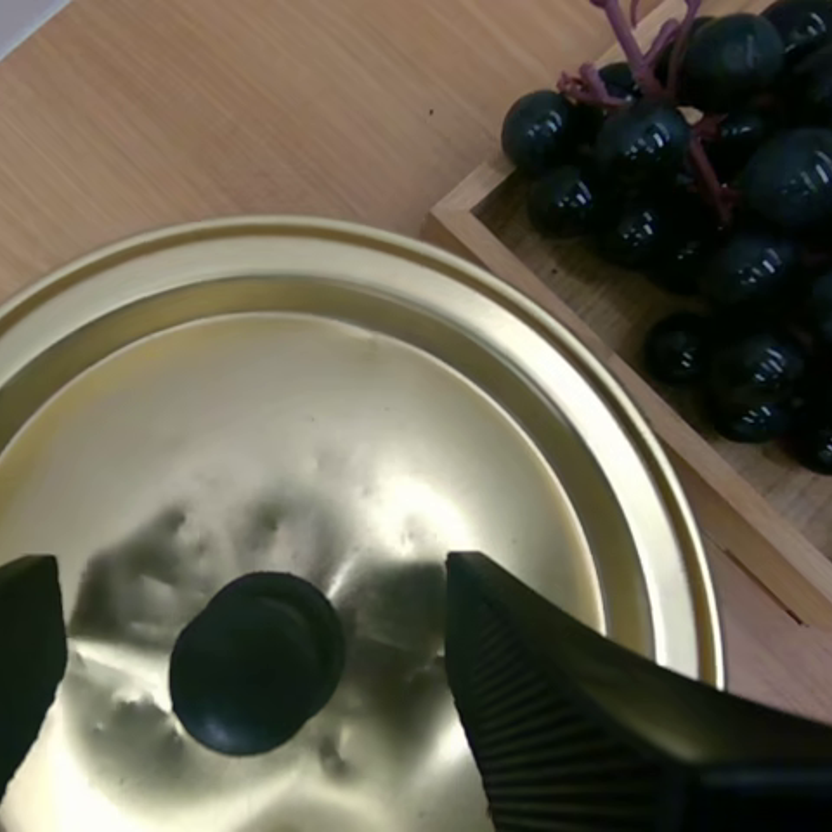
Operator: Measure the lid knob for me, longest side. [metres] No need to be exact. Digits only.
Robot: 0.03
Operator: Range to the lid knob (metres)? No need to be exact. Digits only.
Robot: 0.10
Operator: teleop here, will the lid knob fit between the pads at 0.06m open? True or false?
Robot: True.
